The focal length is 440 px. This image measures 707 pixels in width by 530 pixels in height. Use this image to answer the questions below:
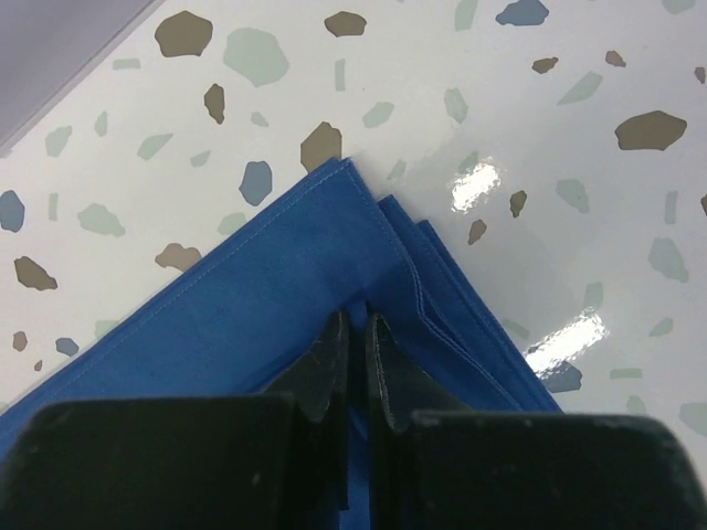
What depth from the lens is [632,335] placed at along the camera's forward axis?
0.152m

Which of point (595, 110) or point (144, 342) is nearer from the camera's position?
point (595, 110)

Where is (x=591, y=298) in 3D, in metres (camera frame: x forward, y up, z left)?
(0.152, -0.009, -0.081)

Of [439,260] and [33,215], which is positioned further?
[33,215]

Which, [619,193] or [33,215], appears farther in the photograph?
[33,215]

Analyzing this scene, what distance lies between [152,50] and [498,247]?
0.149m

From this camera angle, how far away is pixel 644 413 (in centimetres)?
15.3

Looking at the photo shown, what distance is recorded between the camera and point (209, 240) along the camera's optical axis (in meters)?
0.166

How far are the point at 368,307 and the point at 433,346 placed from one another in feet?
0.086

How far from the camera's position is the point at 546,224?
152 mm

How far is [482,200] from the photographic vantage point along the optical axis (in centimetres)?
15.3

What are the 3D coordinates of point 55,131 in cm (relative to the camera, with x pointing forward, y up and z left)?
(17.0, 5.6, 12.2)

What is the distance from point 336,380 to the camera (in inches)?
3.51

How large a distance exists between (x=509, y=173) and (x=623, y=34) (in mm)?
58

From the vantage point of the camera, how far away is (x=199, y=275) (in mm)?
164

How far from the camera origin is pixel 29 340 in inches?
7.06

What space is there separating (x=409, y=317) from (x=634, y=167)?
93 millimetres

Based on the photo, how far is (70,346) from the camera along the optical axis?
0.582 feet

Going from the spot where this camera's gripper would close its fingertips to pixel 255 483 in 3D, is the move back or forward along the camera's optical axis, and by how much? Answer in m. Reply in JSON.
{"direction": "back", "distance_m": 0.118}

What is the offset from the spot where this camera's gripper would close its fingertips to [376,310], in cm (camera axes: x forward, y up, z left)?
(0.4, 0.4, -0.6)

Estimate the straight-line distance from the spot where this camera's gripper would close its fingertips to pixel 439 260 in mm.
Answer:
36

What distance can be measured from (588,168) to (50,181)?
0.204 meters

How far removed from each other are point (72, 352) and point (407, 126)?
0.162m

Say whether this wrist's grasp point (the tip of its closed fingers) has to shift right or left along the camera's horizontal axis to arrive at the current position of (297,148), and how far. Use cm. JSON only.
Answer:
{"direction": "left", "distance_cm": 2.2}

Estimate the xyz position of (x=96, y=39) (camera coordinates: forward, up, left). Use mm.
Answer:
(163, 88, 101)
